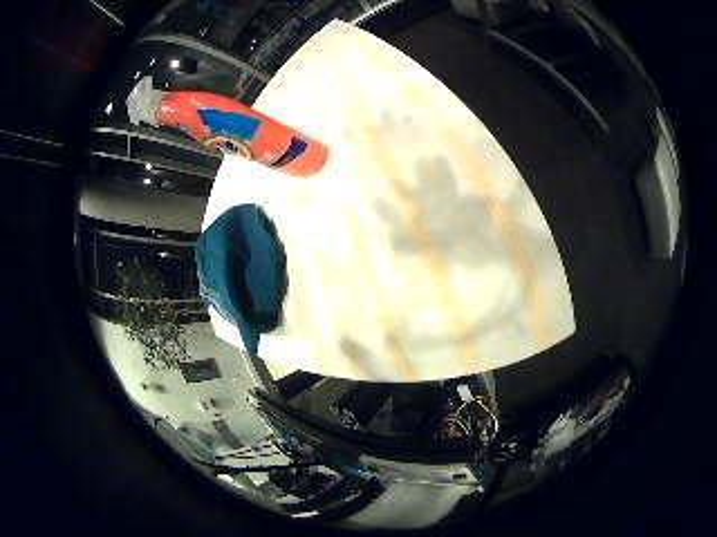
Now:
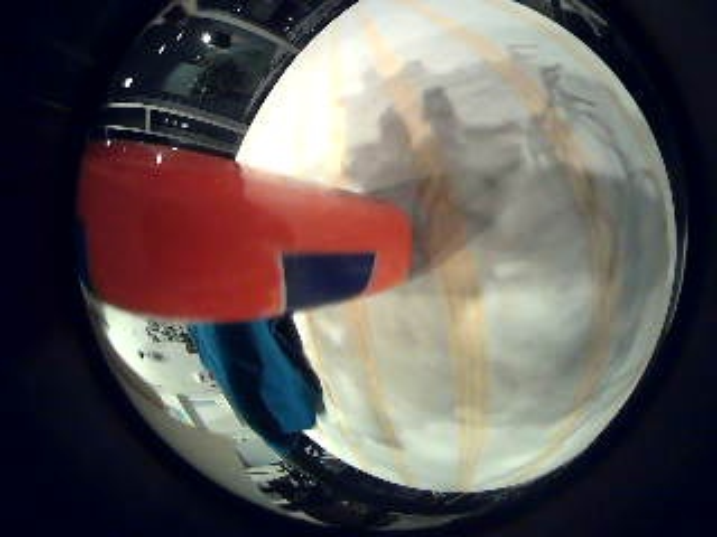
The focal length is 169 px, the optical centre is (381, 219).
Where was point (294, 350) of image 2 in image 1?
[272, 233]
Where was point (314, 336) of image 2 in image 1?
[283, 216]
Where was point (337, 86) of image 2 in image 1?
[293, 105]
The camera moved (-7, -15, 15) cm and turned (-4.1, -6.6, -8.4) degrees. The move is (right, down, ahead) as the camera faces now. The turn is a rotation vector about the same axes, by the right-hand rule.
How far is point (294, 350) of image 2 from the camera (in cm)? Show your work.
Same point in image 1: (272, 233)
Lens distortion: too large to triangulate
Estimated depth ≈ 12.9 cm
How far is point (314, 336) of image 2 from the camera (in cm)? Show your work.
Same point in image 1: (283, 216)
Lens distortion: too large to triangulate
Estimated depth ≈ 12.5 cm
